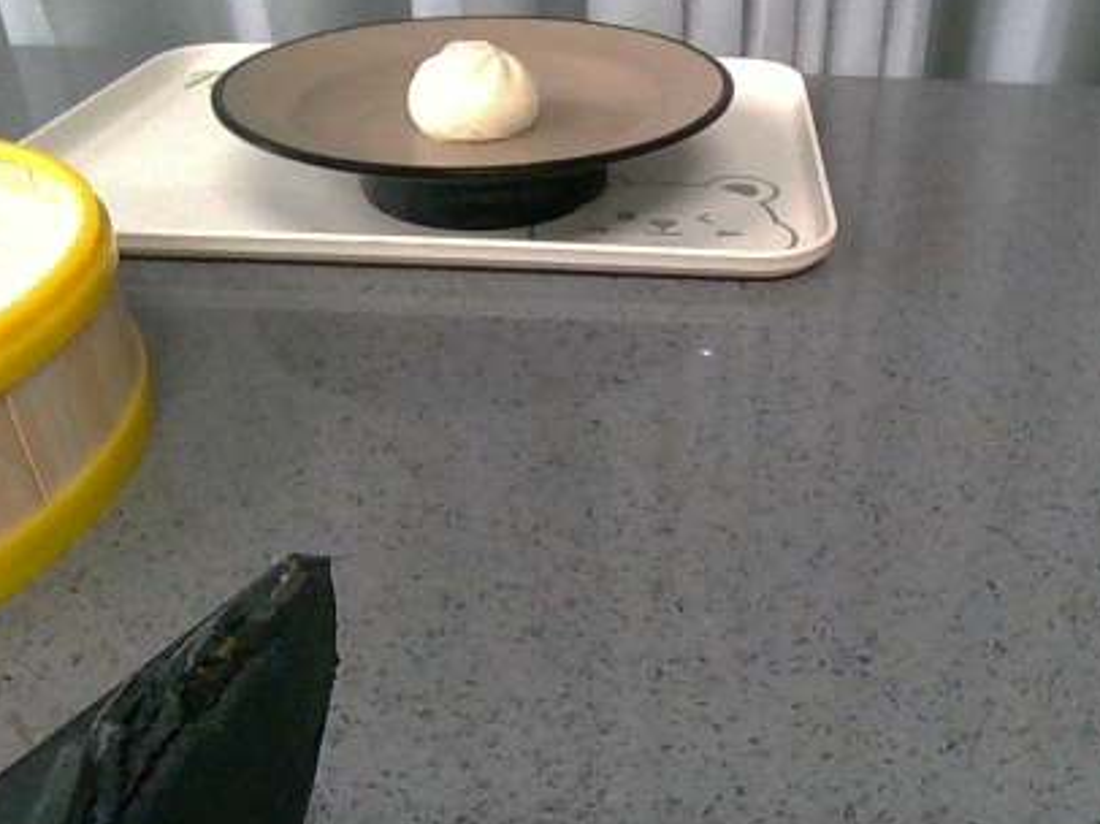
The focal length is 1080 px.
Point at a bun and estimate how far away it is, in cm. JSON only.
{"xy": [475, 90], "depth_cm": 46.5}
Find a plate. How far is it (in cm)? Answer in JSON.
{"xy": [638, 96], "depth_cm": 51.9}
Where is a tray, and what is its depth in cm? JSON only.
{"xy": [716, 226], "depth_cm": 46.7}
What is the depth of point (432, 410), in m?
0.35
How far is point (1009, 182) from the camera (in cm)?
53.1
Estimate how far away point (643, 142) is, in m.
0.45
